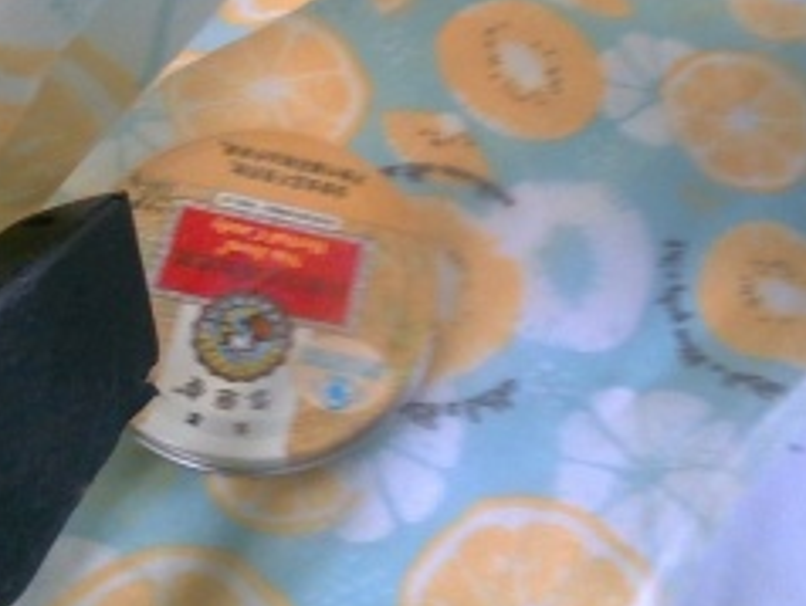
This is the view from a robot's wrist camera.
Input: Let me know the depth of the red label at [235, 255]. (in mm) Tell me briefly.
Output: Roughly 142 mm.
Input: The red label at [235, 255]: how wide, in mm? Tell me briefly.
Output: 14 mm wide.
Input: The red label at [235, 255]: how long, in mm? Tell me briefly.
Output: I'd put the red label at [235, 255] at 36 mm.
